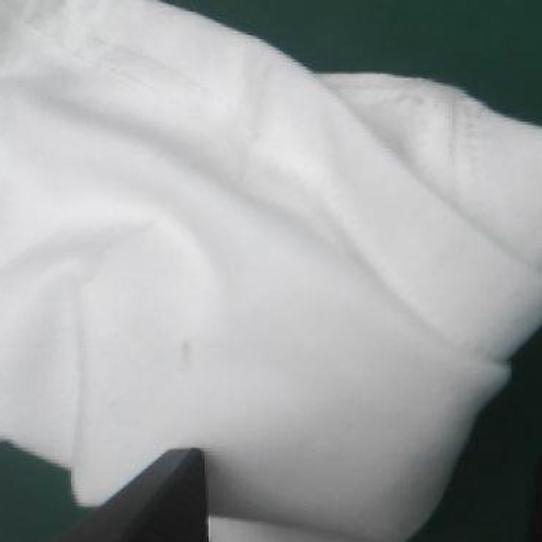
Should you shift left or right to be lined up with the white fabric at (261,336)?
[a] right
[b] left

b

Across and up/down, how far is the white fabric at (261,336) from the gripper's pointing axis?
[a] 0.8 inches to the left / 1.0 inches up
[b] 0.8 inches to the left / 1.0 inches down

a

